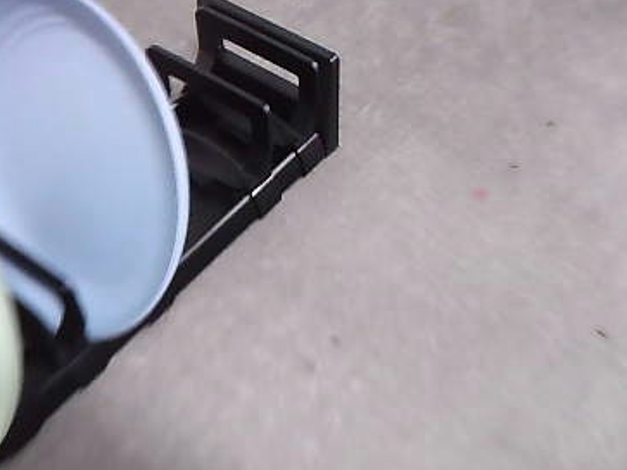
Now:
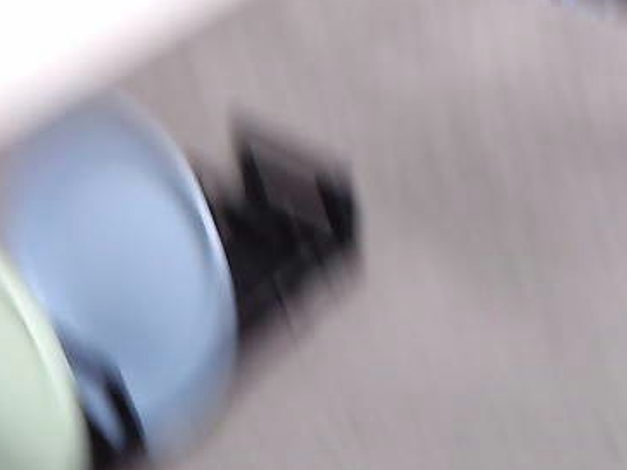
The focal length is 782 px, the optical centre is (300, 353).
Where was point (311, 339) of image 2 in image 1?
[286, 242]
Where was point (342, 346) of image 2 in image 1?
[321, 250]
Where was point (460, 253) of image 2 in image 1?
[453, 142]
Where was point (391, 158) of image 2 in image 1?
[375, 28]
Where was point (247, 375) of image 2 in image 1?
[215, 284]
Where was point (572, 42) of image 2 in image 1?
out of view
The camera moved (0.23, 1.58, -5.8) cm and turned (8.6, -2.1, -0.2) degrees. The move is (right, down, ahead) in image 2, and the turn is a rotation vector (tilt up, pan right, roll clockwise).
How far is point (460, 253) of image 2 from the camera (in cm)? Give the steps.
Same point in image 1: (453, 142)
Lens distortion: small
Without the rotation = (453, 142) rotated by (-8.6, 2.1, 0.2) degrees = (479, 263)
Parallax in x = 479 − 460 = 19 px
Pixels from centre = 479 − 300 = 179 px
Depth = (focal length × move right − pixels from centre × move ahead) / parallax = (782 × 0.23 − 179 × (-5.8)) / 19 = (179.86 − (-1038.2)) / 19 = 1218.06 / 19 = 64.1 cm
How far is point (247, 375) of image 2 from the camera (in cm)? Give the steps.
Same point in image 1: (215, 284)
Lens distortion: small
Without the rotation = (215, 284) rotated by (-8.6, 2.1, 0.2) degrees = (244, 401)
Parallax in y = 401 − 375 = 26 px
Pixels from centre = 401 − 353 = 48 px
Depth = (focal length × move down − pixels from centre × move ahead) / parallax = (782 × 1.58 − 48 × (-5.8)) / 26 = (1235.56 − (-278.4)) / 26 = 1513.96 / 26 = 58.2 cm
